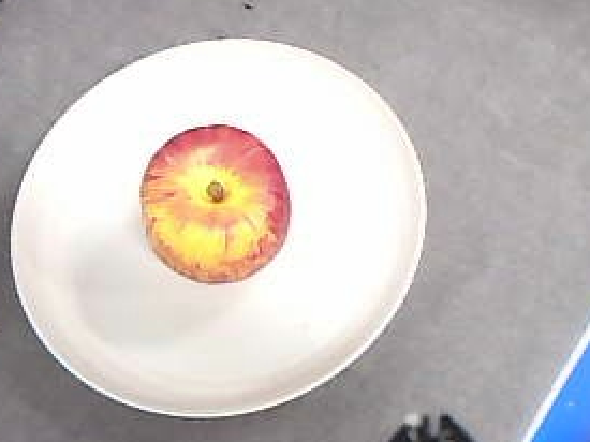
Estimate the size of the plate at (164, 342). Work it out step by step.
Physical size ≈ 20.3 cm
Edges: (11, 229), (423, 229)
Size in pixels = 423 - 11 = 412 px
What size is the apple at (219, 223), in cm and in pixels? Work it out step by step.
Physical size ≈ 7.7 cm
Edges: (200, 127), (231, 282)
Size in pixels = sqrt((231 - 200)^2 + (282 - 127)^2) = 158 px
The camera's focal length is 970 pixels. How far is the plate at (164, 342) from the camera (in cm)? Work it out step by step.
Depth = focal length * physical size / size in pixels = 970 * 20.3 / 412 = 47.8 cm
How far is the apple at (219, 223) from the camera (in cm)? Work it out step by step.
Depth = focal length * physical size / size in pixels = 970 * 7.7 / 158 = 47.3 cm
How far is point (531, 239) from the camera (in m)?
0.505
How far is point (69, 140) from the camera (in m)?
0.504
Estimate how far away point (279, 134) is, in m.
0.516
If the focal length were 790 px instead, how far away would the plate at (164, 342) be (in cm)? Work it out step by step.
Depth = focal length * physical size / size in pixels = 790 * 20.3 / 412 = 38.9 cm
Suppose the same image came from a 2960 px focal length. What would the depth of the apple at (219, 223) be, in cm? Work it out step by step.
Depth = focal length * physical size / size in pixels = 2960 * 7.7 / 158 = 144.3 cm
